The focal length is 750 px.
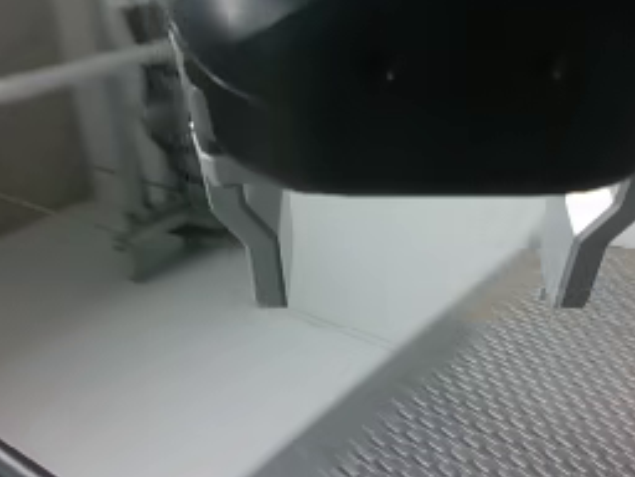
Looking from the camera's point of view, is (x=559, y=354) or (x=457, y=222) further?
(x=457, y=222)

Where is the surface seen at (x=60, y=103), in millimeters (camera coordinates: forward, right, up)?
(2818, -927, 490)

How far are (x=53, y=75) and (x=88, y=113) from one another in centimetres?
96.0

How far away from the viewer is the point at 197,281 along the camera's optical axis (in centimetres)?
236.2

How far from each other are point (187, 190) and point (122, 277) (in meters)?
0.341

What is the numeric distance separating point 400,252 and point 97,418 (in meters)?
0.804

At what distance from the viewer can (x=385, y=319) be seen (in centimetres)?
187.5

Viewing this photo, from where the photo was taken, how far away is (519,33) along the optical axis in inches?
3.23

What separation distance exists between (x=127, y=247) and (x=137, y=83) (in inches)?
19.23

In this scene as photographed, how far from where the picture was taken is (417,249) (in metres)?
1.725

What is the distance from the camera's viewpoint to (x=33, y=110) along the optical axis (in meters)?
2.750

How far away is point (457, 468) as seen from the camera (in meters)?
0.564

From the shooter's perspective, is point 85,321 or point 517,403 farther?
point 85,321

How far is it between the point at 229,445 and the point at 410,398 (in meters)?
1.100

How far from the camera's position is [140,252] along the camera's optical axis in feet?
7.806

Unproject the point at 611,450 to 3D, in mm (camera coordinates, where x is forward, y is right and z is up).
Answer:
(567, 226, -163)

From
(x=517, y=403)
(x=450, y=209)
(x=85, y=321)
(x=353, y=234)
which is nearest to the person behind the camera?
(x=517, y=403)

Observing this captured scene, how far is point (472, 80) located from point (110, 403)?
187.1 centimetres

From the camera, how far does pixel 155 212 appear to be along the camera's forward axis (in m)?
2.379

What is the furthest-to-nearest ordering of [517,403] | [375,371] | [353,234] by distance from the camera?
[353,234], [375,371], [517,403]

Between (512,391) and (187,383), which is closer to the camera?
(512,391)

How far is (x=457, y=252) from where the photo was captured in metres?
1.658

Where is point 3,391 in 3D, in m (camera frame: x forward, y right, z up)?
(1.925, -0.776, -0.379)
